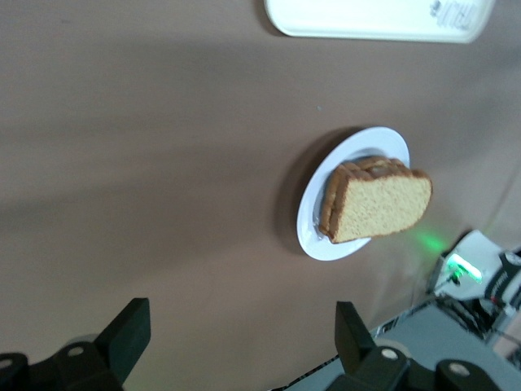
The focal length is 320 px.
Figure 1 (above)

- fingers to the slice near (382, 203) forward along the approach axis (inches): 10.7
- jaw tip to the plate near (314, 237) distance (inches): 12.3
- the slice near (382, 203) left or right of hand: right
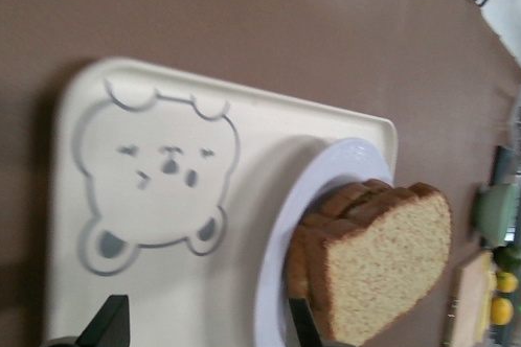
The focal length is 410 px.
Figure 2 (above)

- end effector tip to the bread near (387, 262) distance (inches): 7.6
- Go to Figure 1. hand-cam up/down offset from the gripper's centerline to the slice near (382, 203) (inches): up: 1.3
